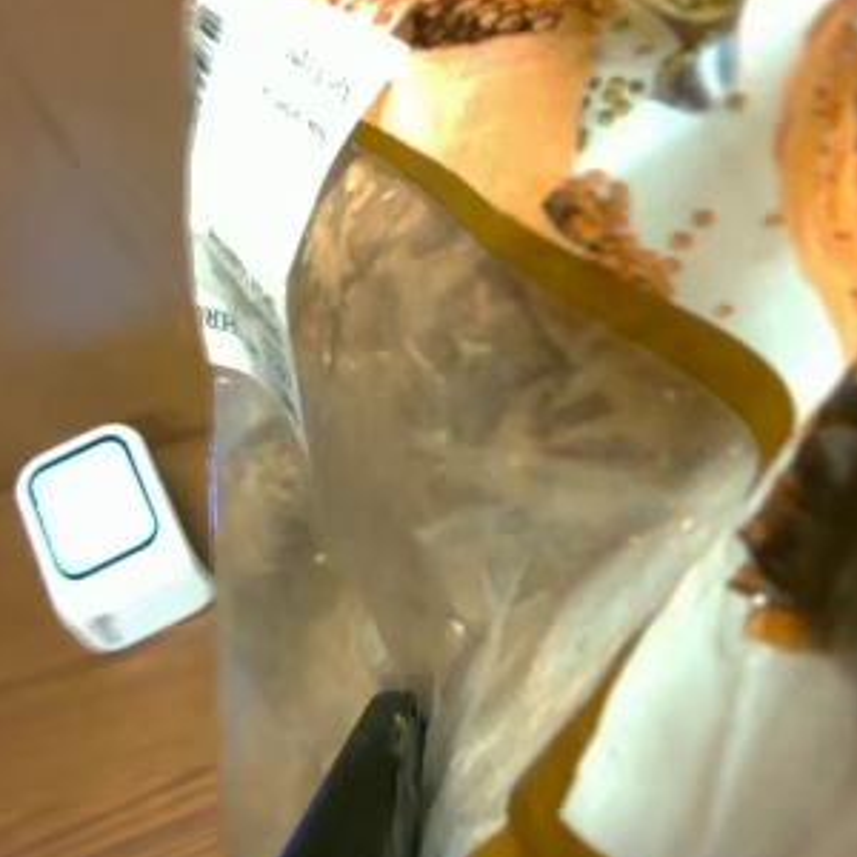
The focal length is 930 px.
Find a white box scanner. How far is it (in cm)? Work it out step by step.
Position in the image: (112, 552)
Opposite edges: (61, 444), (151, 635)
Apparent size = √((151 - 61)² + (635 - 444)²) = 211 px
Physical size ≈ 14.3 cm
Depth = focal length × physical size / apparent size = 930 × 14.3 / 211 = 63.0 cm
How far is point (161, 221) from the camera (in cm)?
56.8
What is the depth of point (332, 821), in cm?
6.6
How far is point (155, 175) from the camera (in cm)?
54.2
